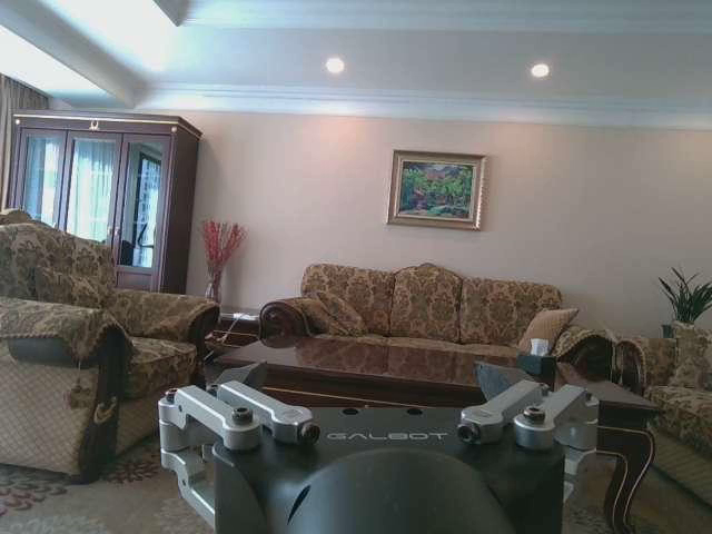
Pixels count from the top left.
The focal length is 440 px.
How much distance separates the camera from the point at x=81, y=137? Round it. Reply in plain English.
The distance between the camera and the point at x=81, y=137 comes out to 3.7m.
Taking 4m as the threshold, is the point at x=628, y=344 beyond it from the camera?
no
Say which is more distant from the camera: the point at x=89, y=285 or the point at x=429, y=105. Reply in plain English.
Of the point at x=89, y=285 and the point at x=429, y=105, the one with the larger depth is the point at x=429, y=105.
